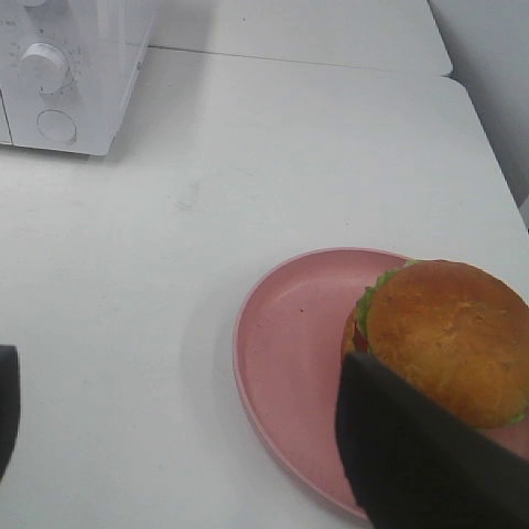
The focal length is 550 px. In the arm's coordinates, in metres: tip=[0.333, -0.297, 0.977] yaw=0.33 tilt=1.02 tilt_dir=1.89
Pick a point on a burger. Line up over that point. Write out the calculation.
Burger: pixel (450, 341)
Where the gripper would land: below the picture
Offset right in the picture ≈ 0.148 m
Offset up in the picture ≈ 0.091 m
Picture right, in the arm's axes = (cos(yaw), sin(yaw)) = (cos(0.33), sin(0.33)) = (0.946, 0.324)
Picture up, in the arm's axes = (-sin(yaw), cos(yaw)) = (-0.324, 0.946)
Move = offset right × picture right + offset up × picture up = 0.148 × (0.946, 0.324) + 0.091 × (-0.324, 0.946) = (0.111, 0.134) m
Target = tip + move = (0.333, -0.297) + (0.111, 0.134) = (0.444, -0.163) m
Length of the move = √(0.111² + 0.134²) = 0.174 m
Lined up before the move (within 0.02 m)? 0.174 ≥ 0.02, so no
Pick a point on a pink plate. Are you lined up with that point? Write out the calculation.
Pink plate: pixel (295, 332)
Where the gripper would land: below the picture
Offset right in the picture ≈ 0.090 m
Offset up in the picture ≈ 0.147 m
Picture right, in the arm's axes = (cos(yaw), sin(yaw)) = (cos(0.33), sin(0.33)) = (0.946, 0.324)
Picture up, in the arm's axes = (-sin(yaw), cos(yaw)) = (-0.324, 0.946)
Move = offset right × picture right + offset up × picture up = 0.090 × (0.946, 0.324) + 0.147 × (-0.324, 0.946) = (0.038, 0.168) m
Target = tip + move = (0.333, -0.297) + (0.038, 0.168) = (0.371, -0.129) m
Length of the move = √(0.038² + 0.168²) = 0.172 m
Lined up (within 0.02 m)? 0.172 ≥ 0.02, so no
